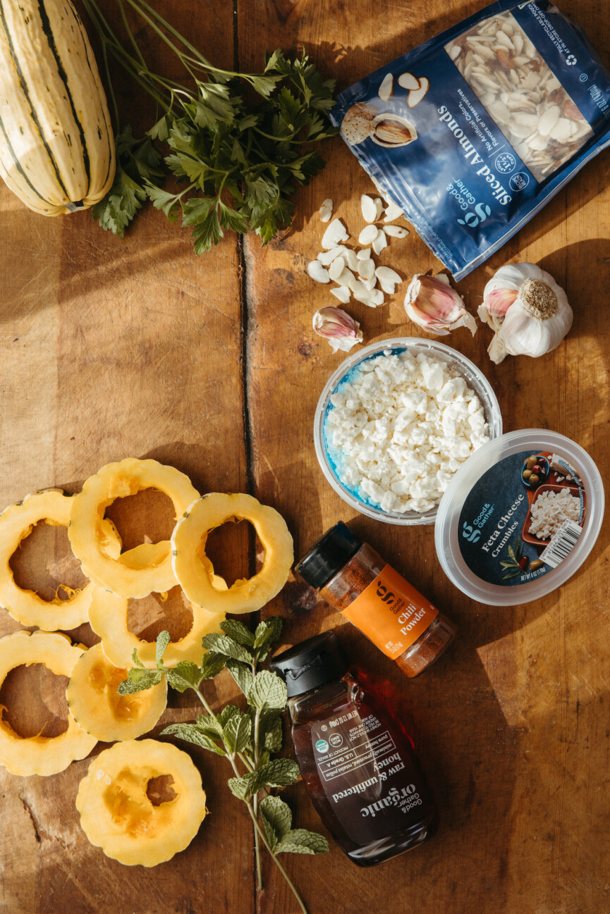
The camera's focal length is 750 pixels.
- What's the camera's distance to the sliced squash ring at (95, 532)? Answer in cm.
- 46.1 cm
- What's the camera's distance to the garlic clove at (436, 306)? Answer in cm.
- 45.4 cm
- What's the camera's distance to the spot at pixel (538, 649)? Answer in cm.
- 46.3 cm
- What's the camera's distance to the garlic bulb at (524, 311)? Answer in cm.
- 43.7 cm
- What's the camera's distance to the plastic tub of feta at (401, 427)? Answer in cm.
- 43.6 cm
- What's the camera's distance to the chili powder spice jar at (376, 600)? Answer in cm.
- 43.1 cm
